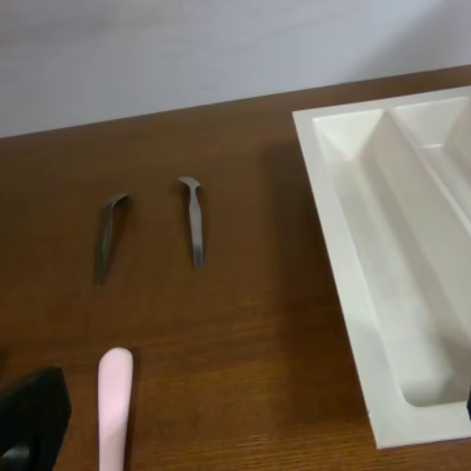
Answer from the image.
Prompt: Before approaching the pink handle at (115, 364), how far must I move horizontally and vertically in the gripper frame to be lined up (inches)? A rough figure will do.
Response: Left by 4 in / down by 5 in

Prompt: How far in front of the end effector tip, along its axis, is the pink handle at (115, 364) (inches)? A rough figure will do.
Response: 5 in

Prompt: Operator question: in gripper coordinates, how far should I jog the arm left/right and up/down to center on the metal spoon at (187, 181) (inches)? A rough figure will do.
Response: Left by 3 in / down by 3 in

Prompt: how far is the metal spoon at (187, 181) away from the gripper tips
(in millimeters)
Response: 362 mm

